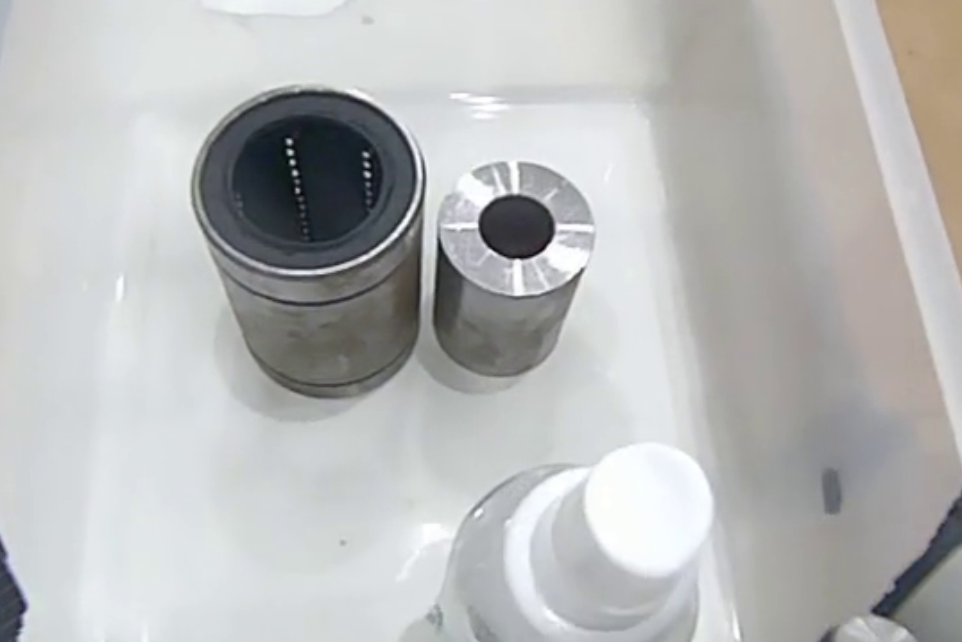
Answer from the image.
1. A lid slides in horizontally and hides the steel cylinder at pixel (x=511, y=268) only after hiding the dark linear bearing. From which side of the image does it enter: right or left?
left
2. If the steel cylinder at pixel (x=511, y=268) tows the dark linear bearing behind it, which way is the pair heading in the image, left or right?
right
